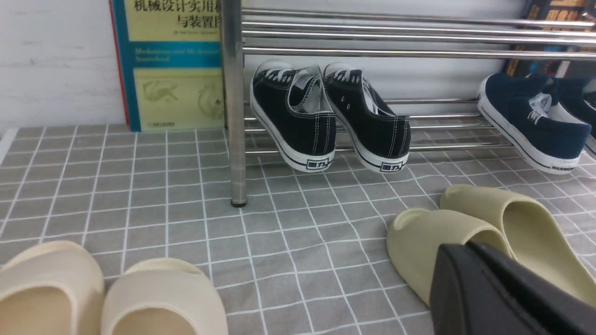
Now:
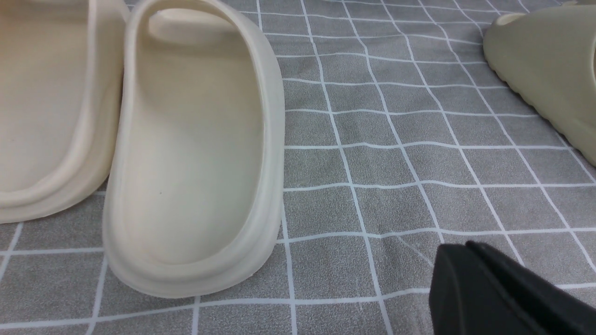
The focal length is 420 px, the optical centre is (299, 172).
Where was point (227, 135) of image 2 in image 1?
out of view
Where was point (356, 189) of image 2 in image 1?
out of view
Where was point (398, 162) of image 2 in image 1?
out of view
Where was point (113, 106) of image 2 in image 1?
out of view
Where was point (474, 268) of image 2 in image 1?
on the gripper
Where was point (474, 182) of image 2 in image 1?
out of view
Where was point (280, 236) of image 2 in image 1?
out of view
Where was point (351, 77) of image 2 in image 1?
[284, 299]
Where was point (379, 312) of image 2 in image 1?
out of view
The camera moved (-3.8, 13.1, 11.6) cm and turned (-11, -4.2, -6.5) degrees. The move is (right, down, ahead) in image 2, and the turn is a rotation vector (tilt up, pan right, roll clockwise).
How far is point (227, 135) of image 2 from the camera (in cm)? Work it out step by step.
Same point in image 1: out of view, so can't triangulate
Depth: about 26.7 cm
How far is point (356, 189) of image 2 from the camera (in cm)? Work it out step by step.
Same point in image 1: out of view, so can't triangulate
Depth: about 27.6 cm
